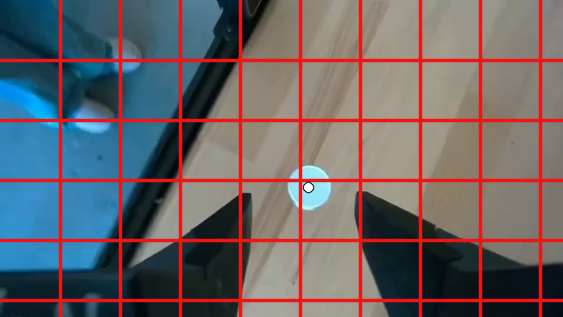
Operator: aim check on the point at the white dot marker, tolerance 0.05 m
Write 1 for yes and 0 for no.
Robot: 1
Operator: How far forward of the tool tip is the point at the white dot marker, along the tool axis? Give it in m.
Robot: 0.062 m
